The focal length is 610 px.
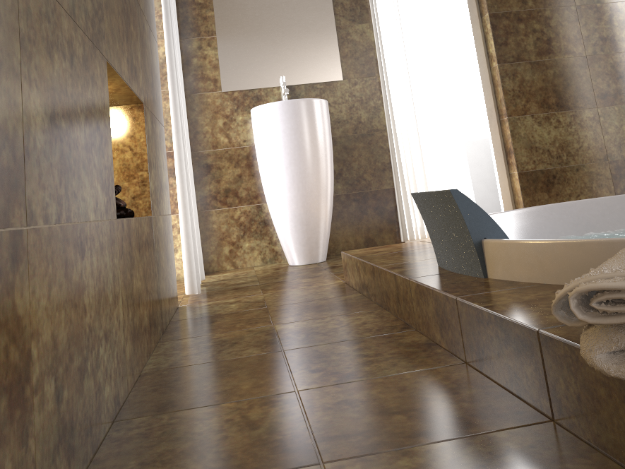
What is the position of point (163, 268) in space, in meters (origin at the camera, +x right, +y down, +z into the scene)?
(-0.50, 0.11, 2.12)

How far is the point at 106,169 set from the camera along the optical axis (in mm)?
1257

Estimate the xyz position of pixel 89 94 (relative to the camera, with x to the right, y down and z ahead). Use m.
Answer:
(-0.43, -0.26, 1.13)

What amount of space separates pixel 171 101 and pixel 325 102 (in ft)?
3.60

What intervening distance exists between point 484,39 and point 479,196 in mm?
2807

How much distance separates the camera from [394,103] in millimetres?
3797

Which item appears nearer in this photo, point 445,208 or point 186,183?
point 445,208

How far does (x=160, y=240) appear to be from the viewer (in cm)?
210

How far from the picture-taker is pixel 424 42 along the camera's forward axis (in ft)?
12.5

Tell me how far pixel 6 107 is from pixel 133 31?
1.19m

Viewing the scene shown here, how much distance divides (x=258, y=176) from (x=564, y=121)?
204 centimetres

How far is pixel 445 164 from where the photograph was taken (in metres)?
3.84

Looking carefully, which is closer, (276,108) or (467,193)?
(276,108)

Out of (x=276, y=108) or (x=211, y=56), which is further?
(x=211, y=56)

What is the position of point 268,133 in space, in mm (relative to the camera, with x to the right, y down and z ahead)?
(-247, -551, 3354)

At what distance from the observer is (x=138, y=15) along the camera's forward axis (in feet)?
6.26

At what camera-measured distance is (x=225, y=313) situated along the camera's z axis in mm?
2209

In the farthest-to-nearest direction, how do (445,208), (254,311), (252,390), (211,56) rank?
(211,56) > (254,311) > (445,208) > (252,390)

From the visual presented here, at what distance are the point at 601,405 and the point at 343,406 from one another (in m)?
0.44

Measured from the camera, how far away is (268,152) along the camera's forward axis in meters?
3.37

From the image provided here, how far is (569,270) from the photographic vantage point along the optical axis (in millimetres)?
1246

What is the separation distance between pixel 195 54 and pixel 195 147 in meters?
0.58

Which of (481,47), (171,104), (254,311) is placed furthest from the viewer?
(481,47)
